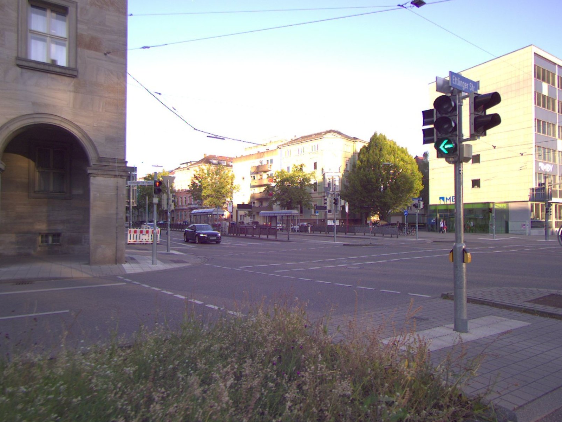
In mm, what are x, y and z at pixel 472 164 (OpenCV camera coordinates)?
(27008, -6323, 50093)

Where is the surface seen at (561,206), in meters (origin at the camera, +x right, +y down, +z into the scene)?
(39.81, -0.62, 51.13)

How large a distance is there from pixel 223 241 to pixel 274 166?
46.8 meters

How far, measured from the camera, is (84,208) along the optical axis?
15.1 metres

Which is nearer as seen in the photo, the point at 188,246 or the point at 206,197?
the point at 188,246

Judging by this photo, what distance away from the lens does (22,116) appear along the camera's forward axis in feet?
36.6

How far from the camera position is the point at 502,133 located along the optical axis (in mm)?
46838

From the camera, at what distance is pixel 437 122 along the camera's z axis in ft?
16.0

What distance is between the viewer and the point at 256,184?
2930 inches

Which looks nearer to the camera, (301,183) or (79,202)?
(79,202)

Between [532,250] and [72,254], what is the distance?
21051 millimetres

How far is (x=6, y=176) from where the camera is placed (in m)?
13.6

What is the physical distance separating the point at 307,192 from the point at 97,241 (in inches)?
1894

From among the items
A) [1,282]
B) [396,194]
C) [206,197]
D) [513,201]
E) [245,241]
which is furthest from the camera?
[206,197]

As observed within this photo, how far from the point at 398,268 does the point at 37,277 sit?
445 inches

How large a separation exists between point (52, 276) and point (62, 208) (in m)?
5.64

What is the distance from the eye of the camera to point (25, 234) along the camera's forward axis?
13.9 metres

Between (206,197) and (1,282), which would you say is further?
(206,197)

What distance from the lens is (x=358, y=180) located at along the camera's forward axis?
55990 millimetres

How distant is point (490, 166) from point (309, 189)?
28237 mm

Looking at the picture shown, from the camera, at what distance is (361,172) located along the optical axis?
53681mm

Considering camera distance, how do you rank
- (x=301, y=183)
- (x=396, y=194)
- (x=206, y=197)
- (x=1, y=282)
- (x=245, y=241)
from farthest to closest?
(x=206, y=197), (x=301, y=183), (x=396, y=194), (x=245, y=241), (x=1, y=282)

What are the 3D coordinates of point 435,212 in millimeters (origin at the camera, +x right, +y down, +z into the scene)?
(21769, 264, 49899)
